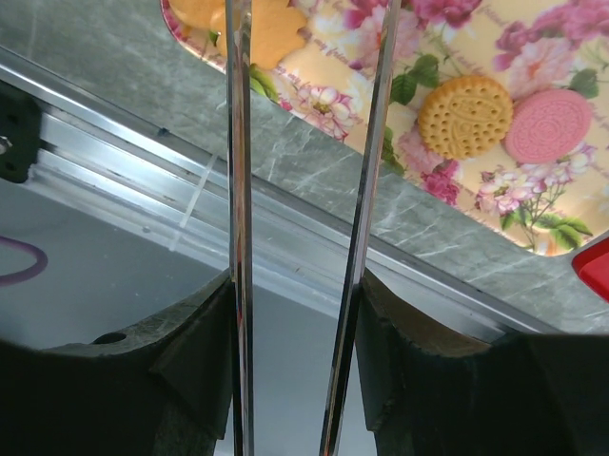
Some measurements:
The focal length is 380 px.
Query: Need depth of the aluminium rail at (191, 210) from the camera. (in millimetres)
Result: The camera is 275 mm from the aluminium rail at (191, 210).
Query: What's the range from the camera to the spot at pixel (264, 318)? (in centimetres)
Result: About 35.2 cm from the camera.
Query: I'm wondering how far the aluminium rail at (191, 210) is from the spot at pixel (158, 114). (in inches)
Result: approx 2.9 in
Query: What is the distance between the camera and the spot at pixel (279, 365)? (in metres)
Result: The spot at pixel (279, 365) sits about 0.404 m away.
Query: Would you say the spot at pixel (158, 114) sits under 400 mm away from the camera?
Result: Yes.
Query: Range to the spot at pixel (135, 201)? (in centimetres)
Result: I'd estimate 27.2 cm.
